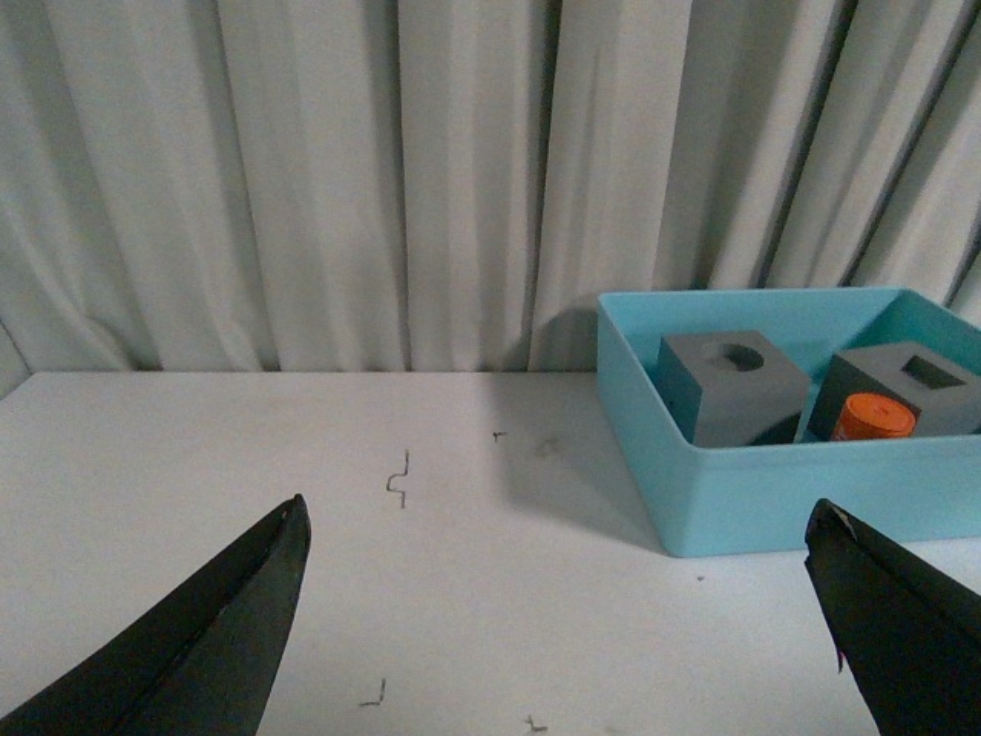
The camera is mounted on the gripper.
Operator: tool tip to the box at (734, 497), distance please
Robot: 332 millimeters.
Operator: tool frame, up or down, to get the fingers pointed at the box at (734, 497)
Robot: Down.
